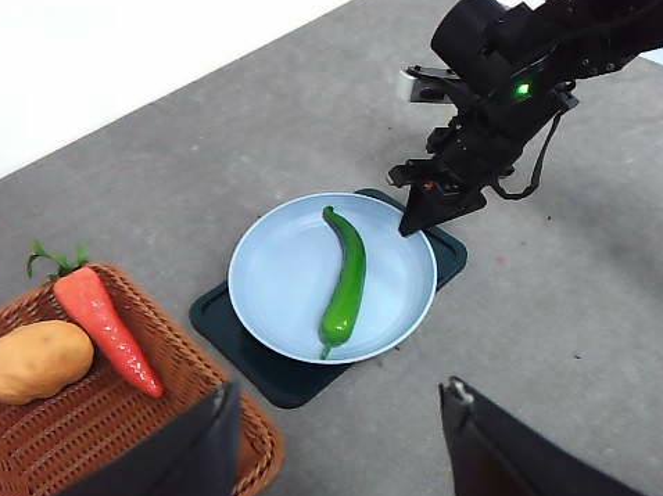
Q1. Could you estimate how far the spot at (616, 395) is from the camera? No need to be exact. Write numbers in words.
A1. fifty-five centimetres

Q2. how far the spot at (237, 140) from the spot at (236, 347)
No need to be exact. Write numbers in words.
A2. thirty-four centimetres

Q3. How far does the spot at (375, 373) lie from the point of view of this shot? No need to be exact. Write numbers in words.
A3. fifty-eight centimetres

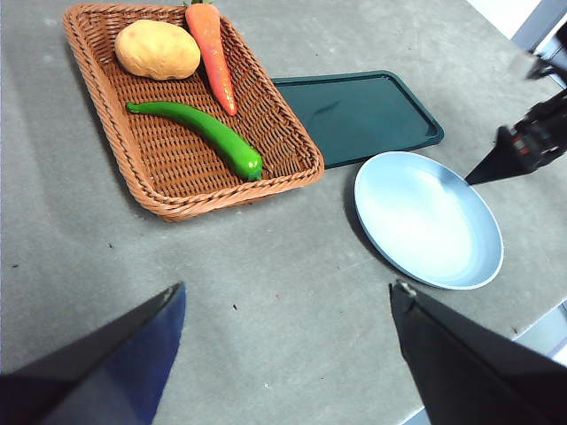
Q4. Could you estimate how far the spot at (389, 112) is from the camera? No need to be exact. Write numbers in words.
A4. sixty-three centimetres

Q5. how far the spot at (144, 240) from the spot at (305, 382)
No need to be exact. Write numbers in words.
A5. nineteen centimetres

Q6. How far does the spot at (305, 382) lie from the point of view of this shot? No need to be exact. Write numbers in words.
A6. thirty-five centimetres

